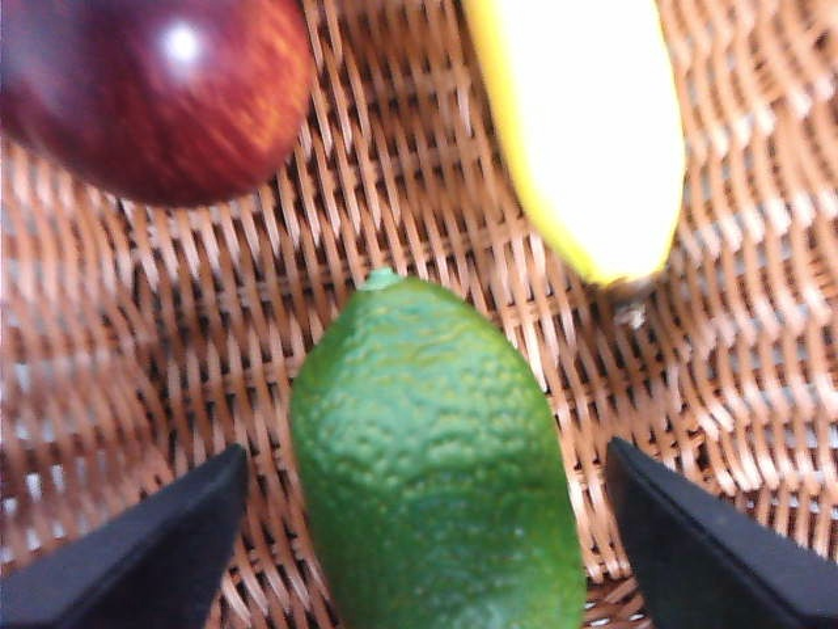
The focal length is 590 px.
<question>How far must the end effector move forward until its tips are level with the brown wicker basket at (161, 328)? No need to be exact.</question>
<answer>4 centimeters</answer>
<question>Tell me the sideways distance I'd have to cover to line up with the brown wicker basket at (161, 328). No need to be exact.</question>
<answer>Left 7 centimeters</answer>
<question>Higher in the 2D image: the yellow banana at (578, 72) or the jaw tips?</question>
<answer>The yellow banana at (578, 72)</answer>
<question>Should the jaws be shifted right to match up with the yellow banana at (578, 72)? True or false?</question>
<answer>True</answer>
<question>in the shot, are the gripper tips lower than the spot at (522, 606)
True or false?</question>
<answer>False</answer>
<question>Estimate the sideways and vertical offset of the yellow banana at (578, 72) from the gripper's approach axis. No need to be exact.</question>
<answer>Right 3 centimeters, up 7 centimeters</answer>
